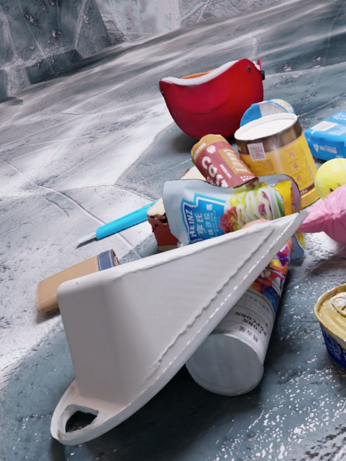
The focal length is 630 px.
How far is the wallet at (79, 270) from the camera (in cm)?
84.7
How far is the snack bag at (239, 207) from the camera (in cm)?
78.2
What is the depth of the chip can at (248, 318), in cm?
64.5
